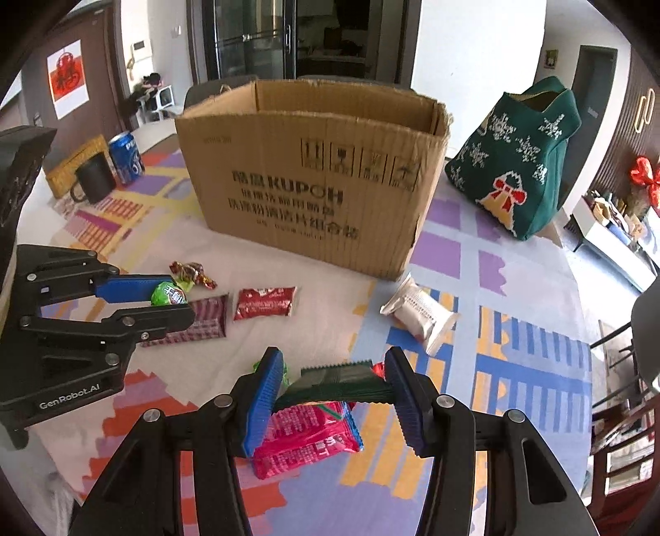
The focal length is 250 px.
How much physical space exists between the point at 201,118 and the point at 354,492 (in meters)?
0.313

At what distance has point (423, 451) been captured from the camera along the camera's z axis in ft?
0.198

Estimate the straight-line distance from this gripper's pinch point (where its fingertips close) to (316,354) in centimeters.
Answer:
7.8

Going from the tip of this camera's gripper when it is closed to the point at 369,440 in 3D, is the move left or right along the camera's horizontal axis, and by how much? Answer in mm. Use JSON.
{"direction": "right", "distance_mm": 25}

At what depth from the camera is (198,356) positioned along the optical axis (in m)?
0.194

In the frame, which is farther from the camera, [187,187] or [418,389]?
[187,187]

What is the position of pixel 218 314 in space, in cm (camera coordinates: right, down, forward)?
(-10.4, 2.7, 21.2)

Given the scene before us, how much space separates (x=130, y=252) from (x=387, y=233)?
32.9 cm

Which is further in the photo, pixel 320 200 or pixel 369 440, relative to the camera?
pixel 320 200

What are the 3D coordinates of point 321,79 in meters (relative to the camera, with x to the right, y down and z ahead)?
(-0.034, -0.580, 0.548)

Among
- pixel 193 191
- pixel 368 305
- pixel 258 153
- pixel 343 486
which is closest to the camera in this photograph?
pixel 343 486

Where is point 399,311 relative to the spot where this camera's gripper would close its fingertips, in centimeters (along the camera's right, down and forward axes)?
(5.4, -1.4, 7.8)

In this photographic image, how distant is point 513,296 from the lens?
242 mm

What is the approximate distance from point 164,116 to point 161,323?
228.5 centimetres

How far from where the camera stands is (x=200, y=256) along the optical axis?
0.856 feet

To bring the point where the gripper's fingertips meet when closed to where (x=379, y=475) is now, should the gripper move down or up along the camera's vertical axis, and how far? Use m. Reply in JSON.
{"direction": "down", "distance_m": 0.103}

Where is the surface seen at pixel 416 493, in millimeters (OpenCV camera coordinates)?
(62, 157, 135)

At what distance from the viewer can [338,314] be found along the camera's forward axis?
22.5 cm

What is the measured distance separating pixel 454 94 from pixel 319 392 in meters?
1.409

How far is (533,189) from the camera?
23.6 centimetres

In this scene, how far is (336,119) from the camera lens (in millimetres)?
134

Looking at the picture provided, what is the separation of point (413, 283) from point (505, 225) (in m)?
0.202

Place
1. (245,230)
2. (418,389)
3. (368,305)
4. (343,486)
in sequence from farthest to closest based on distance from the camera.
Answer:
(245,230) → (368,305) → (343,486) → (418,389)

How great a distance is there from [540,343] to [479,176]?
23.5cm

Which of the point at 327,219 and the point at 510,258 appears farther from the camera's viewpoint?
the point at 510,258

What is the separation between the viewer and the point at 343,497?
0.442 feet

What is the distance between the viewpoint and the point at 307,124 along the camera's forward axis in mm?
142
